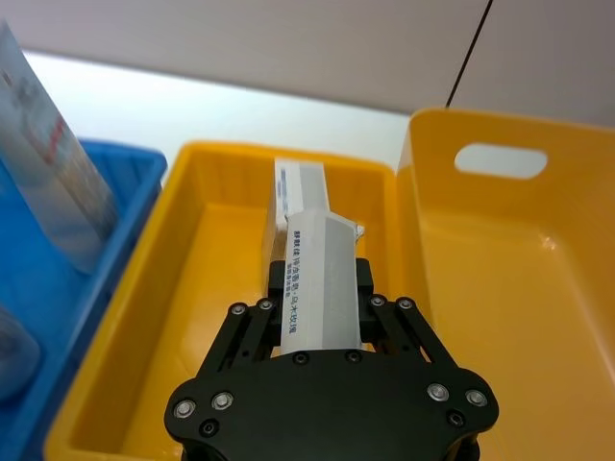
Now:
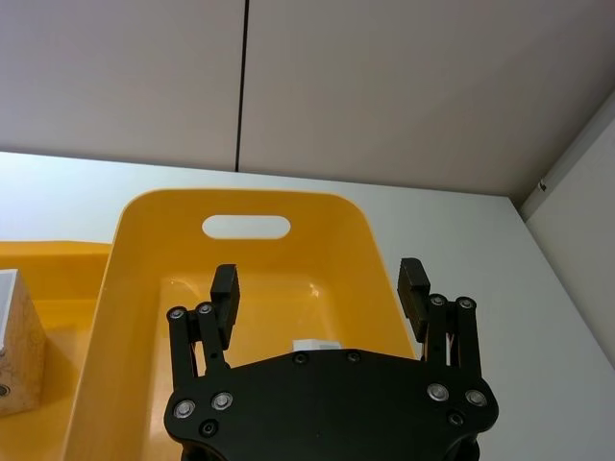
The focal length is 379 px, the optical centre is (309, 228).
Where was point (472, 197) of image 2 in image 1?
out of view
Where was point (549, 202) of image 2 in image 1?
out of view
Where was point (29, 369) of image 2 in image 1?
hidden
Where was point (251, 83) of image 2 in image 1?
[495, 15]
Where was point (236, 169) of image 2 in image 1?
hidden
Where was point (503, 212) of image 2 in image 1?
out of view
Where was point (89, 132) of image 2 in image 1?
[313, 71]
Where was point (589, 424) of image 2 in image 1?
out of view
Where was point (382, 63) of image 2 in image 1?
out of view
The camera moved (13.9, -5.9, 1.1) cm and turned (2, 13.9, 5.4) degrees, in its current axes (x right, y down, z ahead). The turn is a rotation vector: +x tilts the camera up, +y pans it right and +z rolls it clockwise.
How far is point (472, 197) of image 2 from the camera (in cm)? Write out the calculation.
Same point in image 1: out of view, so can't triangulate
Depth ≈ 61.2 cm
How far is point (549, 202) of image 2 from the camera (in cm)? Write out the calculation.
Same point in image 1: out of view, so can't triangulate
Depth ≈ 58.0 cm
